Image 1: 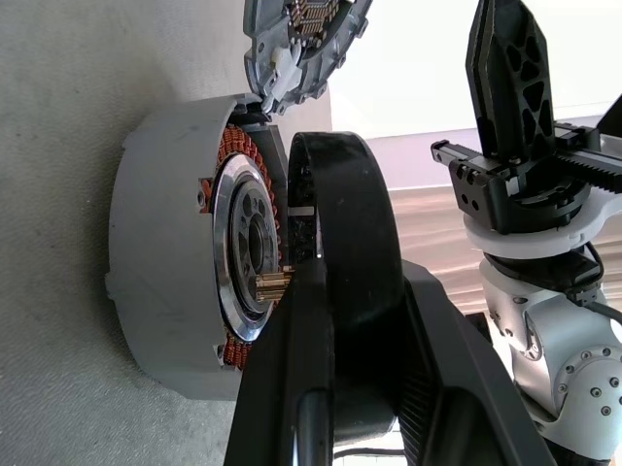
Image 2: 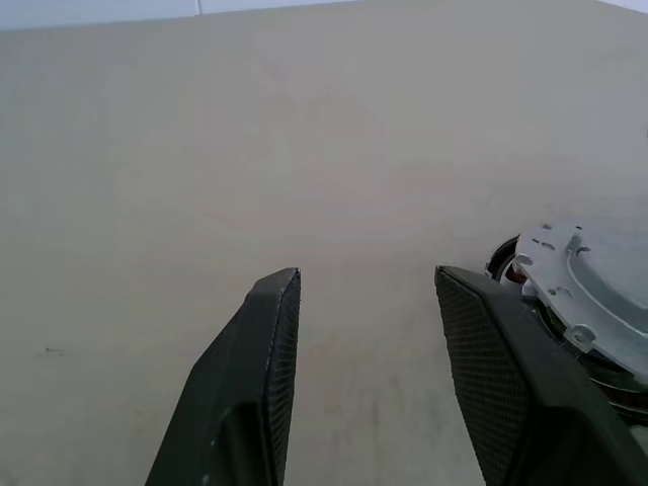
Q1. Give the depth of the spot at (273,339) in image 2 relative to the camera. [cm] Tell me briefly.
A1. Maybe 6.8 centimetres.

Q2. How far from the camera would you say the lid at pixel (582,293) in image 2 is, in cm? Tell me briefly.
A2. Estimated at 15.4 centimetres.

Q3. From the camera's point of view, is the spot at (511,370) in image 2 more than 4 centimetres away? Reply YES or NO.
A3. YES

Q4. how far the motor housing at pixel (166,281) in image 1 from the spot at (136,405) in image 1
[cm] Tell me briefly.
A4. About 4.3 centimetres, straight-line.

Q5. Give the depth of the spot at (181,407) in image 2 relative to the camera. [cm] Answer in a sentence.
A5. The depth is 6.2 centimetres.

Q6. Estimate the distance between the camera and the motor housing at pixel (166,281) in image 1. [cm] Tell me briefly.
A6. Maybe 9.9 centimetres.

